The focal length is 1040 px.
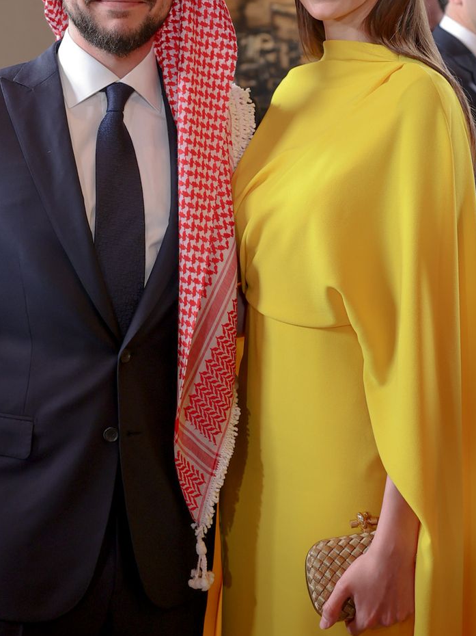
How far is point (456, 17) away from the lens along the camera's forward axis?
2.66m

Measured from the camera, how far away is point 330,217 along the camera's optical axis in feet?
5.23

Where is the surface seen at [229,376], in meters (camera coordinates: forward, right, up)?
(1.69, -0.01, -0.09)

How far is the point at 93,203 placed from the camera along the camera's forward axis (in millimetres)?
1587

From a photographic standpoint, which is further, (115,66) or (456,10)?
(456,10)

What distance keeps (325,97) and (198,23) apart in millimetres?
250

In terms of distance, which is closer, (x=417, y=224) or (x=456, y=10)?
(x=417, y=224)

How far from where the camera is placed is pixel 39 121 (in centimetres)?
157

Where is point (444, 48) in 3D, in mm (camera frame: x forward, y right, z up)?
(2566, 512, 664)

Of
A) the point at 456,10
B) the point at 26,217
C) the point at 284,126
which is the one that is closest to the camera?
the point at 26,217

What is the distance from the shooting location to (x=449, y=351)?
163cm

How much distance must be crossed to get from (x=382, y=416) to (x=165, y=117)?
1.94 feet

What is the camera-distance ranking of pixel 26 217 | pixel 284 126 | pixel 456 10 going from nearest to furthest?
pixel 26 217, pixel 284 126, pixel 456 10

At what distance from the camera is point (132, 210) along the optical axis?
5.21ft

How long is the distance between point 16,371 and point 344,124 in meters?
0.65

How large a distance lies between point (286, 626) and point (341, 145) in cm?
79

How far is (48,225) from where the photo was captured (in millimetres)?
1527

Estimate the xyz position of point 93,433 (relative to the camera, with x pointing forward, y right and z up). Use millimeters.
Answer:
(1570, -218, -173)

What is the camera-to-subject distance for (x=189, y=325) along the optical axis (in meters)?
1.56

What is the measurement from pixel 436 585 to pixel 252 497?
33 centimetres

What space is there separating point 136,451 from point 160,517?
0.39ft

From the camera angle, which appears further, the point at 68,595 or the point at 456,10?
the point at 456,10

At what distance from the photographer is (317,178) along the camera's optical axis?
5.33 feet
